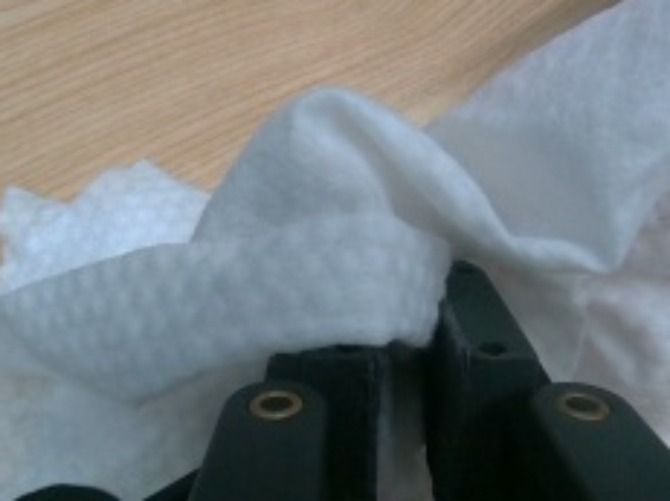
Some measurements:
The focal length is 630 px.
Q1. Distance, the crumpled white wipe at (x=372, y=230) to the point at (x=419, y=209)?
A1. ~6 mm

Q2. Which of these is closer to the viewer: the point at (x=105, y=334) or the point at (x=59, y=195)?
A2. The point at (x=105, y=334)

Q3. Tell me the distance from the camera to the crumpled white wipe at (x=372, y=230).
A3. ~63 mm

Q4. Estimate the distance that separates the point at (x=59, y=195) and the point at (x=105, y=334).
A4. ~64 mm

